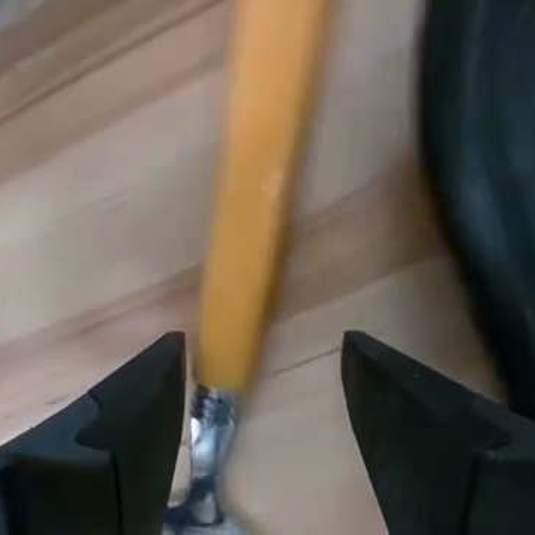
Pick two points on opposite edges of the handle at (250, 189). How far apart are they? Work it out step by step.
Real size ≈ 1.5 cm
Opposite edges: (218, 184), (290, 197)
Apparent size = √((290 - 218)² + (197 - 184)²) = 73 px
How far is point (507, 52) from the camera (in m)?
0.095
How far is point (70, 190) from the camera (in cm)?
11.2
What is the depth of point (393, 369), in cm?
8.5
